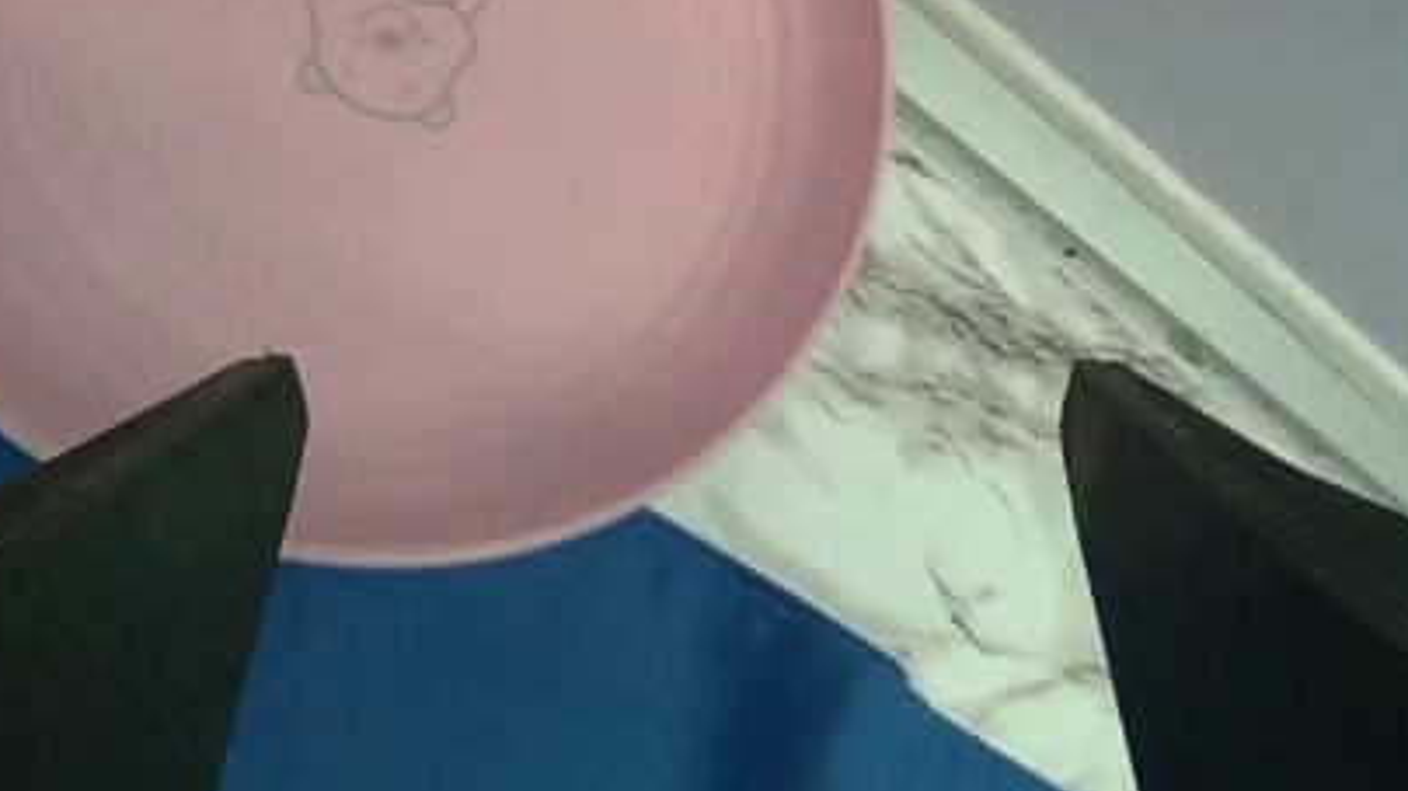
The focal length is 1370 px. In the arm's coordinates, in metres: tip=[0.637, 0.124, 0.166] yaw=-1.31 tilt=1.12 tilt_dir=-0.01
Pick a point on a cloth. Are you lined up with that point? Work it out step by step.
Cloth: pixel (583, 789)
Where the gripper would land if it went straight down: (385, 423)
Error right in the image ≈ 0.042 m
Error up in the image ≈ -0.070 m
Image right, in the arm's axes = (cos(yaw), sin(yaw)) = (cos(-1.31), sin(-1.31)) = (0.258, -0.966)
Image up, in the arm's axes = (-sin(yaw), cos(yaw)) = (0.966, 0.258)
Move = error right · image right + error up · image up = 0.042 · (0.258, -0.966) + (-0.070) · (0.966, 0.258) = (-0.057, -0.059) m
New position = tip + move = (0.637, 0.124) + (-0.057, -0.059) = (0.580, 0.065) m
Length of the move = √((-0.057)² + (-0.059)²) = 0.082 m
Lined up (within 0.02 m)? 0.082 ≥ 0.02, so no
